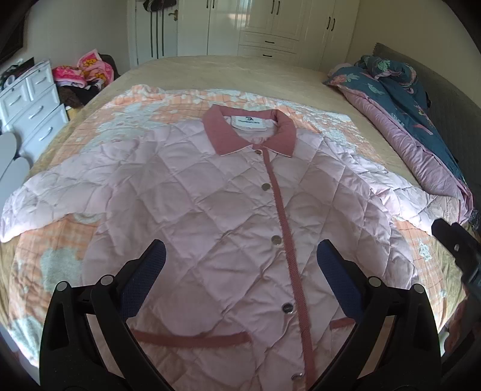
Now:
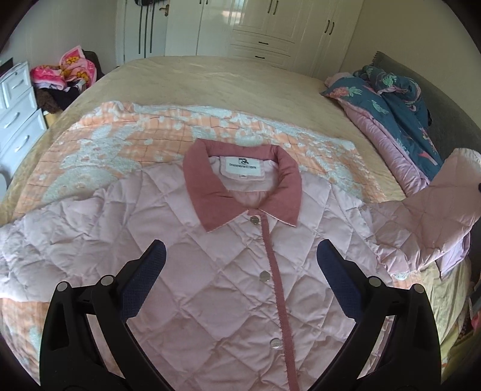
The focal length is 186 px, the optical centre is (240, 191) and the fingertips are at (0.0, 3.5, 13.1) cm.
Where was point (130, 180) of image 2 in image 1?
[161, 129]
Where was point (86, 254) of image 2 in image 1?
[122, 170]
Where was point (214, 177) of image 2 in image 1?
[227, 125]
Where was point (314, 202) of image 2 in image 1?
[308, 145]
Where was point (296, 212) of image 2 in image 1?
[291, 148]
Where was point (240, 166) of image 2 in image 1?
[246, 121]
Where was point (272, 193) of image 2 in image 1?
[272, 137]
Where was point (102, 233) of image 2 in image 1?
[138, 158]
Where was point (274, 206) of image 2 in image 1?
[273, 144]
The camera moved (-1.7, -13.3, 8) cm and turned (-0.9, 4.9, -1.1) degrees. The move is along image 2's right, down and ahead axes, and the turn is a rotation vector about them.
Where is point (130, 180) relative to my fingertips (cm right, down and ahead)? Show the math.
Match in image 1: (161, 129)
Lens distortion: too large to triangulate
Depth ≈ 28.2 cm
Right of the camera ≈ -19.1 cm
Down from the camera ≈ -1.8 cm
Offset = (right, down, depth) - fingertips = (-19.1, -1.8, 28.2) - (0.0, 3.5, 13.1) = (-19.1, -5.3, 15.1) cm
Would closing now pinch that exact spot? no
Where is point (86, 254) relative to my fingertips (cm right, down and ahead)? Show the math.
Match in image 1: (122, 170)
Lens distortion: too large to triangulate
Depth ≈ 18.2 cm
Right of the camera ≈ -21.7 cm
Down from the camera ≈ 9.0 cm
Offset = (right, down, depth) - fingertips = (-21.7, 9.0, 18.2) - (0.0, 3.5, 13.1) = (-21.7, 5.5, 5.1) cm
Would closing now pinch that exact spot? no
